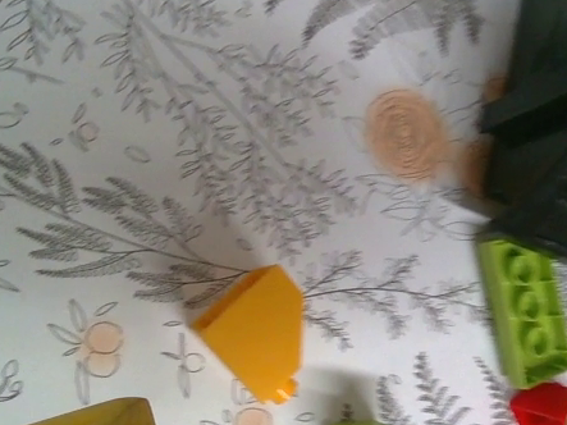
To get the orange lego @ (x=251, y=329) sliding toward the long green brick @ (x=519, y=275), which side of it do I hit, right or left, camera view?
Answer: left
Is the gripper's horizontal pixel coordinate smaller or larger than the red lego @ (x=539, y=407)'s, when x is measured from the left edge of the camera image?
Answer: smaller
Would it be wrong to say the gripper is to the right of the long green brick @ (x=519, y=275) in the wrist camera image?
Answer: yes
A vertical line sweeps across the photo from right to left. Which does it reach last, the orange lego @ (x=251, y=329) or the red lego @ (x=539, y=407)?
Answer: the orange lego
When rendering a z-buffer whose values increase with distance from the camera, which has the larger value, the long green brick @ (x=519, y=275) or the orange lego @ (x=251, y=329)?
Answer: the long green brick
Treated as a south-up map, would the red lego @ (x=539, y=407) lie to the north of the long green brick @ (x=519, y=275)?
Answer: yes
